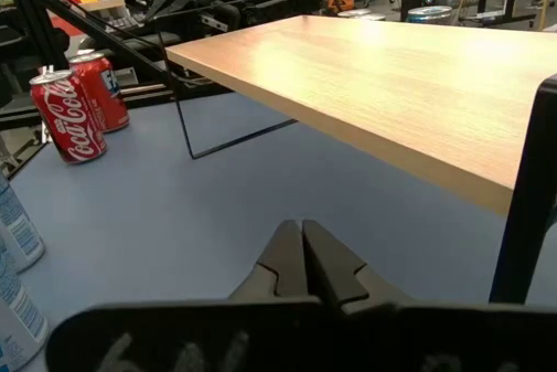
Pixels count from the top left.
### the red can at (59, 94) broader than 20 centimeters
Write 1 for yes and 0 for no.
0

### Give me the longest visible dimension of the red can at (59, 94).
13.1 centimeters

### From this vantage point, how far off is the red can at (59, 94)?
49.0 centimeters

